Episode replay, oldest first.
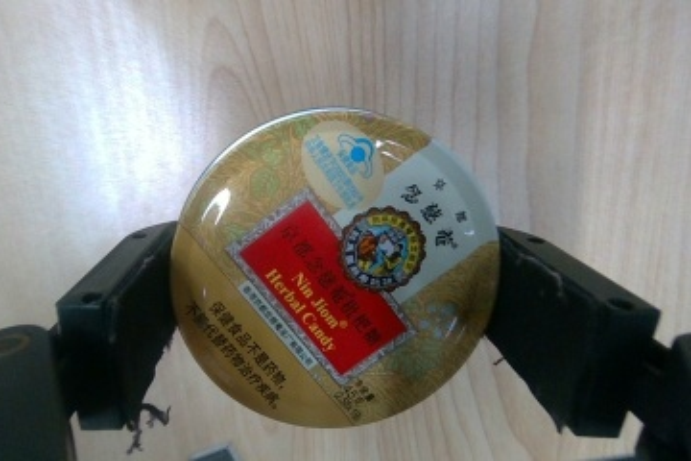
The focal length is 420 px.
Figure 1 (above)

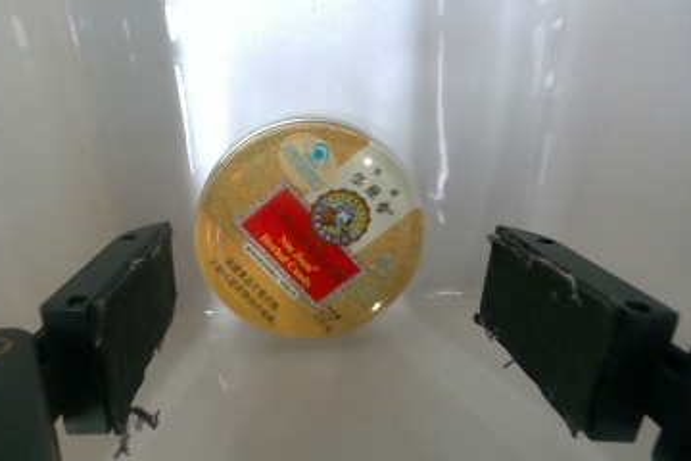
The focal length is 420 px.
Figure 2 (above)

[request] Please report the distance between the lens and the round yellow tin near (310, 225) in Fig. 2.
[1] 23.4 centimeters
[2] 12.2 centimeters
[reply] [2] 12.2 centimeters
